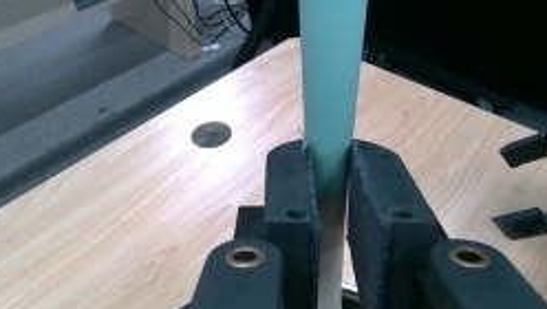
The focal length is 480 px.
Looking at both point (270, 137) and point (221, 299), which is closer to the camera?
point (221, 299)

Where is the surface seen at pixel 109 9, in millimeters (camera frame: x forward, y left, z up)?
(2083, 713, 628)

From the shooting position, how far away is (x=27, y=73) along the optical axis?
1813mm

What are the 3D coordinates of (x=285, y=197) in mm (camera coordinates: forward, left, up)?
(84, -2, -8)

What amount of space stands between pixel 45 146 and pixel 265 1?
32.62 inches

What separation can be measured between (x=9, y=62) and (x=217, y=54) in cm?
81.9

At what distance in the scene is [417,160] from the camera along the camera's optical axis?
1.734 feet

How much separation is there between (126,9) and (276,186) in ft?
6.708

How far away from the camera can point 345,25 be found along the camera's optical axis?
82mm

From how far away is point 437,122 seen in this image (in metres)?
0.574

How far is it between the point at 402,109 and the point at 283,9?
102.4 cm

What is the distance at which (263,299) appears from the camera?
0.062 meters

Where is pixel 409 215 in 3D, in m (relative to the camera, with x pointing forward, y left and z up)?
(0.078, -0.022, -0.010)

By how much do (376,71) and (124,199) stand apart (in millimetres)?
373

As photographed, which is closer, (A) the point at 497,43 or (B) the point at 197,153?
(B) the point at 197,153

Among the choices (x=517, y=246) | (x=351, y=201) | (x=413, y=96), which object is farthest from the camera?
(x=413, y=96)

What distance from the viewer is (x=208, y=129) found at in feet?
1.942

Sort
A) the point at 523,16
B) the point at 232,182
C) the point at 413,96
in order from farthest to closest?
the point at 523,16 → the point at 413,96 → the point at 232,182

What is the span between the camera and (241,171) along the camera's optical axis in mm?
534

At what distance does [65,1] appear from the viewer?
140.4cm

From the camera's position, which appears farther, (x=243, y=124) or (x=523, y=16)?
(x=523, y=16)

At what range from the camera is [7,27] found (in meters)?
1.324

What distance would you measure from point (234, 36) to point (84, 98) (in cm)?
62.9
